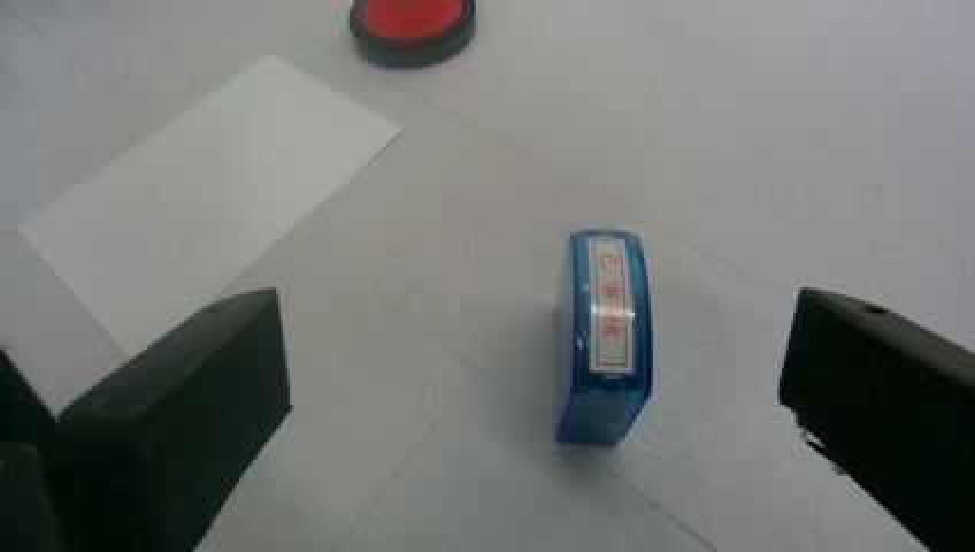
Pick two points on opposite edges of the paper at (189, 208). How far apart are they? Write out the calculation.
True span ≈ 14.7 cm
Endpoints: (74, 293), (341, 97)
Span in pixels = sqrt((341 - 74)^2 + (293 - 97)^2) = 331 px
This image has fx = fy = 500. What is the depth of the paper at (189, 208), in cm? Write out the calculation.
Distance from the camera = focal length * true span / span in pixels = 500 * 14.7 / 331 = 22.2 cm
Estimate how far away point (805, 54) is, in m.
0.25
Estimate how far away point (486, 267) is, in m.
0.20
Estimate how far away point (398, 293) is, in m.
0.20
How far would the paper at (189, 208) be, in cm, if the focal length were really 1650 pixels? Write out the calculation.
Distance from the camera = focal length * true span / span in pixels = 1650 * 14.7 / 331 = 73.3 cm
